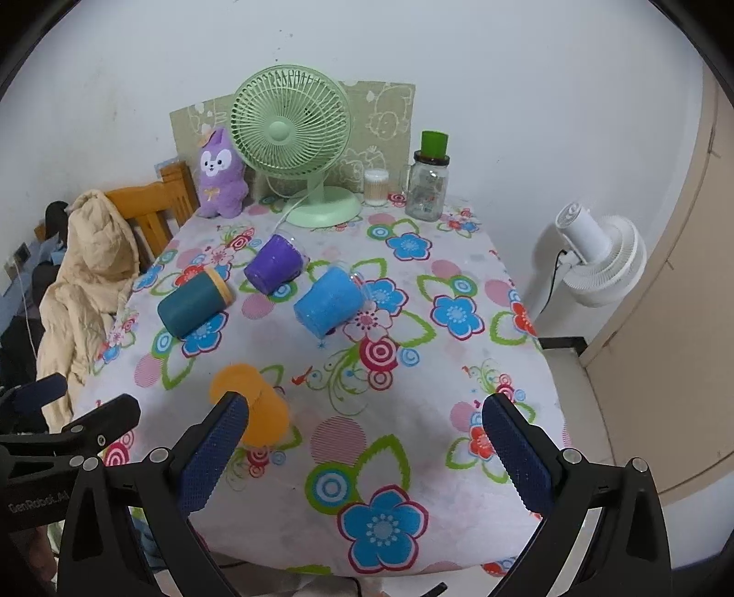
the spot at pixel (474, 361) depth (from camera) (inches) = 13.3
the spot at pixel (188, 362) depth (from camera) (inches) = 12.9
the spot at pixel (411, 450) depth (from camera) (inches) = 10.4
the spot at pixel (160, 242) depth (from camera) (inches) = 27.2
